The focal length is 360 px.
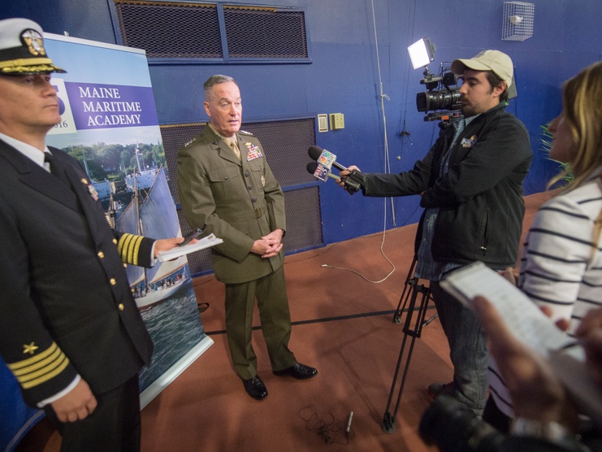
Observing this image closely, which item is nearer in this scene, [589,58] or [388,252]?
[388,252]

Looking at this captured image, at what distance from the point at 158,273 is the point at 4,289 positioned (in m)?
1.21

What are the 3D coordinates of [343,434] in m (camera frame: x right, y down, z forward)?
(0.22, 1.06, 1.76)

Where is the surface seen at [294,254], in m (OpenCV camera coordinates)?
(-0.06, 0.35, 4.20)

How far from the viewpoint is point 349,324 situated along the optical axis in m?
2.75

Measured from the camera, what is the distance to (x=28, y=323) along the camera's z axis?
3.38 ft

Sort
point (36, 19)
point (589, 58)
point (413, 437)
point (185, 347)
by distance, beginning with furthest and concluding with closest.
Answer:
point (589, 58) > point (36, 19) > point (185, 347) > point (413, 437)

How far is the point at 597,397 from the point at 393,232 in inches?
173

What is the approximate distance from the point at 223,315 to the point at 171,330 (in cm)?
84

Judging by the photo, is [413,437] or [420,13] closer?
[413,437]

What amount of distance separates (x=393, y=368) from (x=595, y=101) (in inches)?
73.5

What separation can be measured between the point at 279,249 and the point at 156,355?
989 millimetres

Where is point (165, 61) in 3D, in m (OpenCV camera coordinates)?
(-1.18, -1.44, 3.33)

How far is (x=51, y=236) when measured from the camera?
3.62 ft

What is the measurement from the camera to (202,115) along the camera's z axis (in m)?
3.54

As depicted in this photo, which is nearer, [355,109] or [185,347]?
[185,347]

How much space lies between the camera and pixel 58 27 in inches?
119

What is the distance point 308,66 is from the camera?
12.8ft

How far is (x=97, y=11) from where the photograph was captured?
122 inches

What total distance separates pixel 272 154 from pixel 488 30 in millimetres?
3490

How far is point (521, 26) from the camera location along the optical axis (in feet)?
16.1

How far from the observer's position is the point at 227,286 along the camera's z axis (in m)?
2.08

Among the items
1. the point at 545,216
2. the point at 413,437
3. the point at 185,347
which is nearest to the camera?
the point at 545,216
